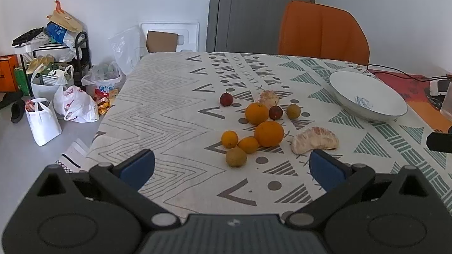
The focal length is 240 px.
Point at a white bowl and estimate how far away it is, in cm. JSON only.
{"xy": [362, 94], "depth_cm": 52.6}
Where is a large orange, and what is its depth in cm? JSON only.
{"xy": [269, 132], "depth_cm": 33.1}
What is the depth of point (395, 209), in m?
0.055
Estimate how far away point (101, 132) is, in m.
0.319
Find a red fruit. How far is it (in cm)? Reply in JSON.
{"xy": [225, 100], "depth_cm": 42.4}
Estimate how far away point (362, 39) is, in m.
0.952
